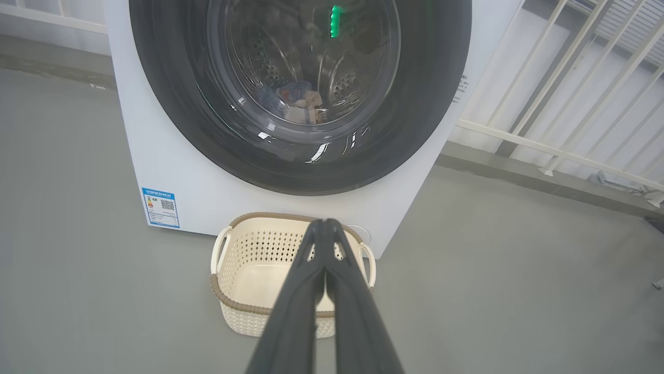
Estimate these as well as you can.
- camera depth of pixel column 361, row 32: 15.3in.
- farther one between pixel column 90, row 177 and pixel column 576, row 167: Pixel column 576, row 167.
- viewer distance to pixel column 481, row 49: 15.0in.
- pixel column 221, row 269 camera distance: 17.2in.
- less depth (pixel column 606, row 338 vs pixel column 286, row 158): Pixel column 286, row 158.
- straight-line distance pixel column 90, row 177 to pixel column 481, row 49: 37.4in.
